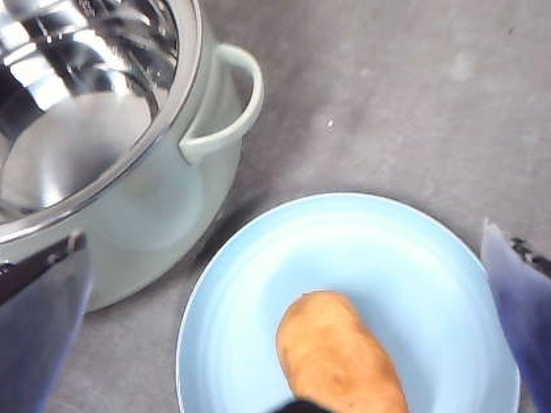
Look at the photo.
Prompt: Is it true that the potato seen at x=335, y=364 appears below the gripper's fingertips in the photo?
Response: Yes.

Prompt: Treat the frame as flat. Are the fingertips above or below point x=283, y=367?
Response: Above.

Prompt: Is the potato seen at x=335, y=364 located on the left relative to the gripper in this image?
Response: No.

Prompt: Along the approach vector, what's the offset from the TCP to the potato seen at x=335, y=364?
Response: 5.3 inches forward.

